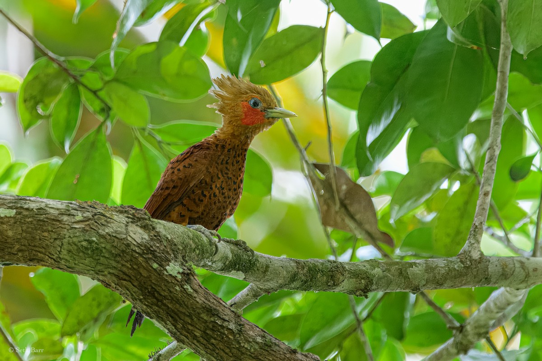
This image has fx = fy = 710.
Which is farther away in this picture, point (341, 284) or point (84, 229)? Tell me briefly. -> Farther: point (341, 284)
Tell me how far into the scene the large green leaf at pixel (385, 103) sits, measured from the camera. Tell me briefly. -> It's roughly 20.6 inches from the lens.
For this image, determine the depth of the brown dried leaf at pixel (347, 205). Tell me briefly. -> I'd estimate 22.5 inches.
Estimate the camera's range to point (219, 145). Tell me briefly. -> It's about 24.3 inches away.
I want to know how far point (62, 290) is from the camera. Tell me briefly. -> 25.2 inches, roughly.
